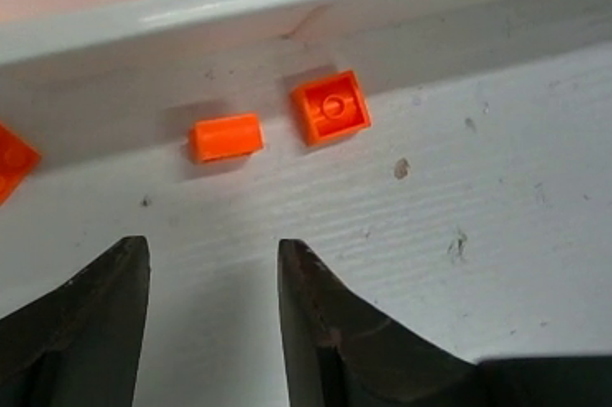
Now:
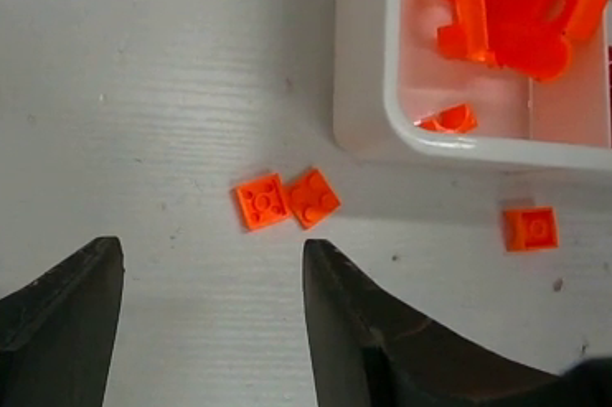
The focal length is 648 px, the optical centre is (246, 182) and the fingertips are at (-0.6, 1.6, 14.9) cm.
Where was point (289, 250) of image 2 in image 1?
out of view
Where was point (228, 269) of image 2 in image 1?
out of view
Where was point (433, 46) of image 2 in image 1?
out of view
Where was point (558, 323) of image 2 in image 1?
[414, 220]
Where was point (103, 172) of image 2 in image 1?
out of view
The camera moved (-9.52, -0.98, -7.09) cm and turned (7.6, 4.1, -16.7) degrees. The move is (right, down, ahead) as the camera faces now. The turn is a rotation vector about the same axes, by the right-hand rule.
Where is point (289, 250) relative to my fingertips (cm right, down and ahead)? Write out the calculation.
Same point in image 1: out of view, so can't triangulate
Depth ≈ 22.4 cm
Right of the camera = (x - centre x) × depth / focal length = (289 - 246) × 22.4 / 648 = 1.5 cm
Down from the camera = (y - centre y) × depth / focal length = (250 - 182) × 22.4 / 648 = 2.4 cm
Offset = (right, down, depth) - fingertips = (1.5, 2.4, 22.4) - (-0.6, 1.6, 14.9) = (2.1, 0.8, 7.5) cm
Is that point where the fingertips would close? no
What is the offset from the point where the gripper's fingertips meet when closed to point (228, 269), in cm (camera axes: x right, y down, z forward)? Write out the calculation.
Same point in image 1: out of view, so can't triangulate
Depth ≈ 21.7 cm
Right of the camera = (x - centre x) × depth / focal length = (228 - 246) × 21.7 / 648 = -0.6 cm
Down from the camera = (y - centre y) × depth / focal length = (269 - 182) × 21.7 / 648 = 2.9 cm
Offset = (right, down, depth) - fingertips = (-0.6, 2.9, 21.7) - (-0.6, 1.6, 14.9) = (0.0, 1.3, 6.8) cm
Is that point where the fingertips would close? no
